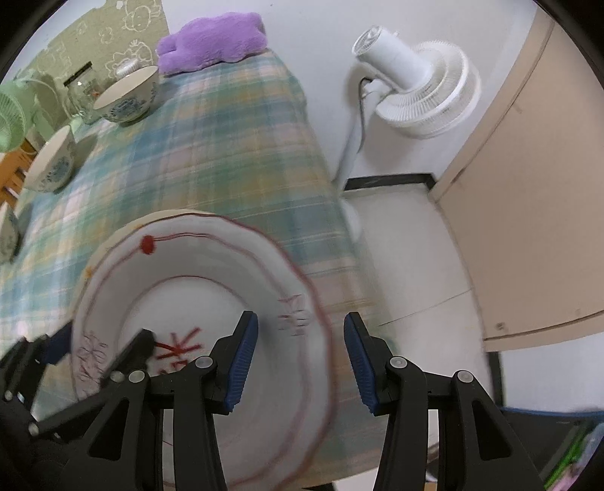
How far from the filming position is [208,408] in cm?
6.1

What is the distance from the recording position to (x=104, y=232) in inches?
7.55

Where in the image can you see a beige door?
[529,189]

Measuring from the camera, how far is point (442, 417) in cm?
5.8

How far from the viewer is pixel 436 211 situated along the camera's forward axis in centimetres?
106.9

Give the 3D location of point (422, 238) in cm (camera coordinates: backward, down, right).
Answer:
(-101.4, -9.7, 59.0)

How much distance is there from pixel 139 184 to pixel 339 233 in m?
0.232

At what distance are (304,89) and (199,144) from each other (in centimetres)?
46.8

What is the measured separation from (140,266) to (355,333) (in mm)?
137

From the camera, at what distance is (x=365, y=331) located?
0.097 metres

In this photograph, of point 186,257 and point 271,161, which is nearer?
point 186,257

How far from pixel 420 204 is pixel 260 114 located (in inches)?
42.30

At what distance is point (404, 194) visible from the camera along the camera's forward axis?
1095 millimetres

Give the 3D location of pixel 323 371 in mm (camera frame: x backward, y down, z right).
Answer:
(-102, 54, 11)

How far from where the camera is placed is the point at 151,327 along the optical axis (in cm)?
12.6

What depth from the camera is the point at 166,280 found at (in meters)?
0.137

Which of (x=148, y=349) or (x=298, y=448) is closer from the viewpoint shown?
(x=298, y=448)

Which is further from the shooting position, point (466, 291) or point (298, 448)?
point (466, 291)
